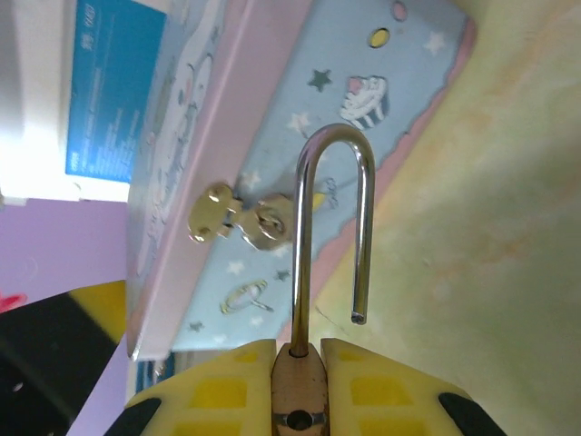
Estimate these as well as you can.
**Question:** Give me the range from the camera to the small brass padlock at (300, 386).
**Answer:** 0.072 meters

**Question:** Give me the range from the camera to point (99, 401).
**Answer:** 0.595 meters

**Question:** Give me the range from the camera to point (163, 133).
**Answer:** 0.152 meters

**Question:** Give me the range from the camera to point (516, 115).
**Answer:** 0.098 meters

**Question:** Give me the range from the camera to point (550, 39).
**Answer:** 0.093 meters

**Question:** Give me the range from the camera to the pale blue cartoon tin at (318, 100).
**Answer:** 0.104 meters

